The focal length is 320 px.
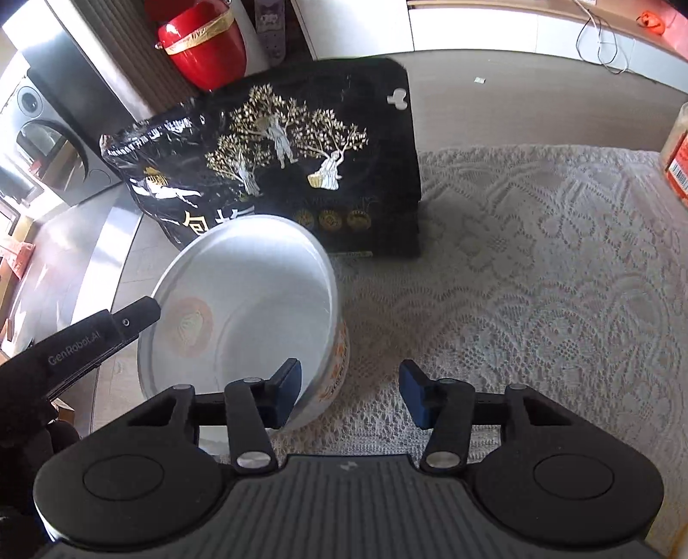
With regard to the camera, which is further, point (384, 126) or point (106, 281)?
point (106, 281)

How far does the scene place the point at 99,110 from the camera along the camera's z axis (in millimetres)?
839

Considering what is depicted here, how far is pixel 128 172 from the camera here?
19.8 centimetres

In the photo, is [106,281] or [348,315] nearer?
[348,315]

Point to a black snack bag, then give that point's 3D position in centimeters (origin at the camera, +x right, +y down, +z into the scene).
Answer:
(301, 172), at (-2.9, -7.2, 18.7)

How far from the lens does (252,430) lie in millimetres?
66

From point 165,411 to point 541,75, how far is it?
4.901 feet

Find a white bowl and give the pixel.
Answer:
[250,310]

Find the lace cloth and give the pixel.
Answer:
(538, 275)

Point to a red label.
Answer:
(677, 159)

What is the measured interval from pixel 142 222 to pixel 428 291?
3.904 feet

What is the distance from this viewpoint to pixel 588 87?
84.8 centimetres

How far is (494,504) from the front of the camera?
42mm

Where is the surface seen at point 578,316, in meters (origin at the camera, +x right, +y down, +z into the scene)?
(0.175, 0.020, 0.199)

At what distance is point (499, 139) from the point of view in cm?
82.0

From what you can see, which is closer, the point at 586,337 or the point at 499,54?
the point at 586,337

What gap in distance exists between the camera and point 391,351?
225 mm

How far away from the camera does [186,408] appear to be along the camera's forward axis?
72 millimetres

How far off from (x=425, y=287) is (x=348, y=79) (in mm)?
157

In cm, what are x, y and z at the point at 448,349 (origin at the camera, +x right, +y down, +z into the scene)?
(7.0, 4.2, 21.5)

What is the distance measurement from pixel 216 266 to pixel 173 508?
0.637ft
